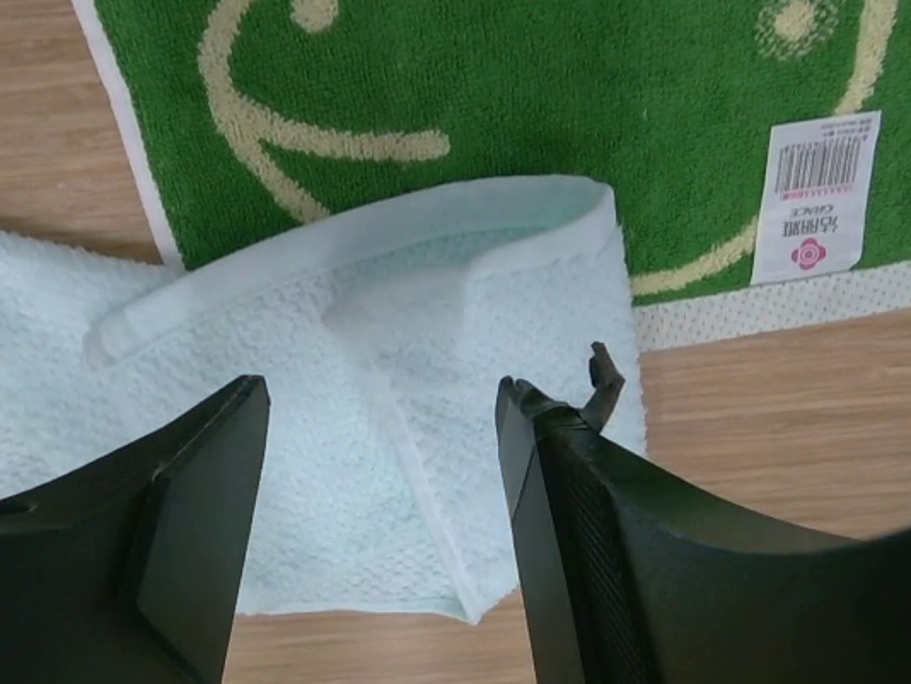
Operator: how far sideways is the white tag located at x=811, y=226 from the tool tip
(Unit: inches)
Robot: 4.9 right
Operator: How far sideways must you move the gripper to be aligned with the green towel located at x=311, y=60? (Unit: inches)
Robot: 0.7 left
Operator: Ignoring left-right and up-down, how far ahead of the fingers along the approach axis is the green towel located at x=311, y=60? (Unit: inches)
Robot: 3.0
